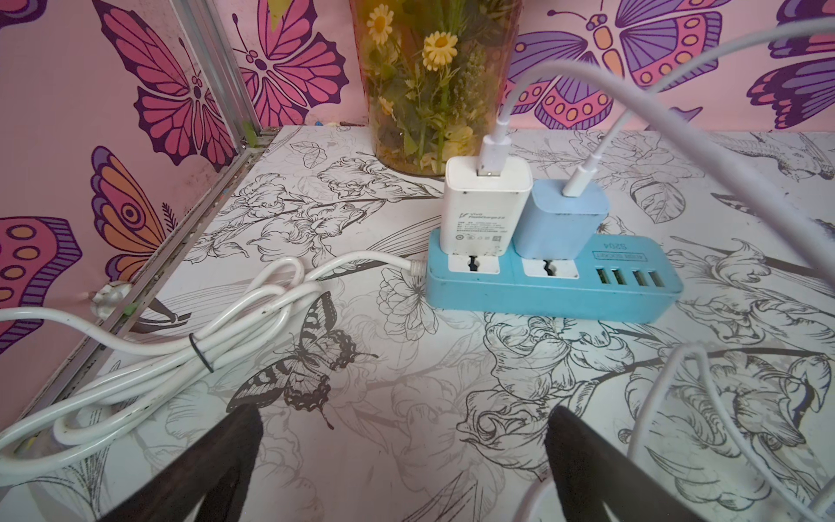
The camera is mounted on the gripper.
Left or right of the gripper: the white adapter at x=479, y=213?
right
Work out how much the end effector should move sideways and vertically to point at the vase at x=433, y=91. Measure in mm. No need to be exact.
right: 26, up: 93
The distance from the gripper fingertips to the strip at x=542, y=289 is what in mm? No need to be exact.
133
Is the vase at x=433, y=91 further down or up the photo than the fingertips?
up
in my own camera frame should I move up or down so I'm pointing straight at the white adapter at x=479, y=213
up
